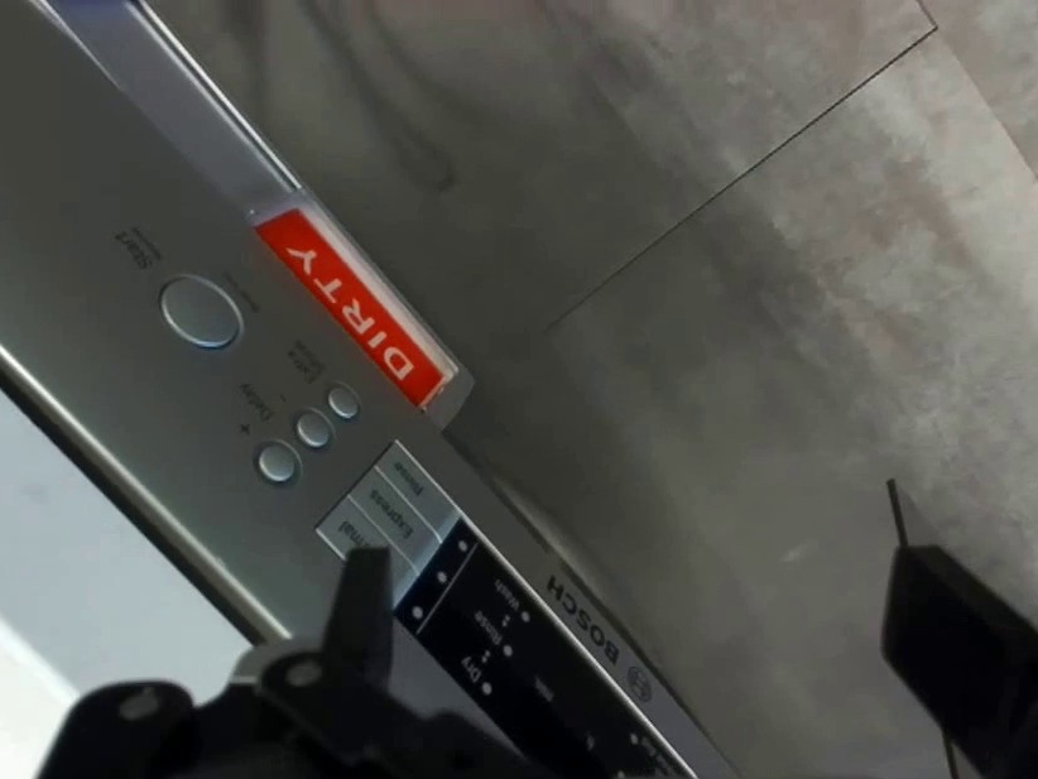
Q1. Let's figure out how wide the round Start button at 201,311 is. In m, please.
A1. 0.022 m.

Q2. Can you tell how far the round Start button at 201,311 is from the camera, in m?
A2. 0.237 m.

